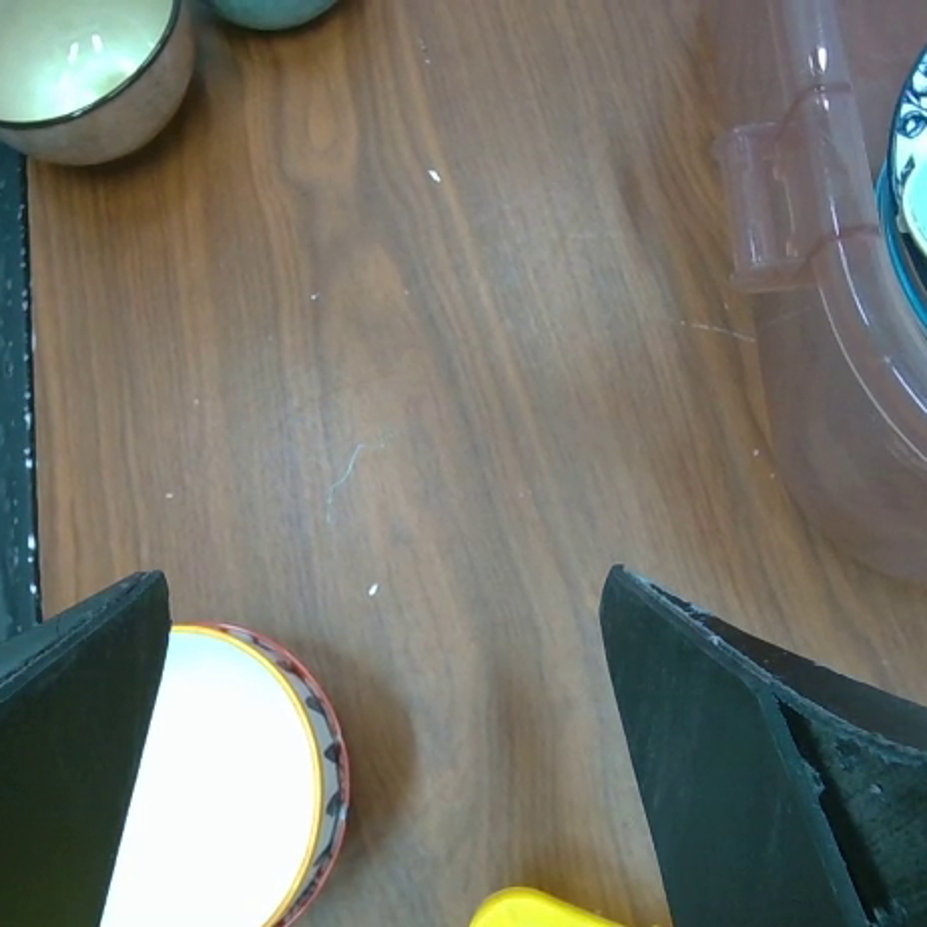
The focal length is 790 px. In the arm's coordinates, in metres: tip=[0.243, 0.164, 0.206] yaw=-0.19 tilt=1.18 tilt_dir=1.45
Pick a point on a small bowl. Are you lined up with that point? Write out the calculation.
Small bowl: pixel (73, 81)
Spot straight below the gripper: (462, 668)
Gap right in the picture ~ -0.207 m
Gap up in the picture ~ 0.322 m
Picture right, in the arm's axes = (cos(yaw), sin(yaw)) = (cos(-0.19), sin(-0.19)) = (0.982, -0.189)
Picture up, in the arm's axes = (-sin(yaw), cos(yaw)) = (0.189, 0.982)
Move = gap right * picture right + gap up * picture up = -0.207 * (0.982, -0.189) + 0.322 * (0.189, 0.982) = (-0.142, 0.355) m
Goal = tip + move = (0.243, 0.164) + (-0.142, 0.355) = (0.101, 0.519) m
Distance to move = sqrt((-0.142)**2 + 0.355**2) = 0.382 m
Lined up (within 0.02 m)? 0.382 >= 0.02, so no
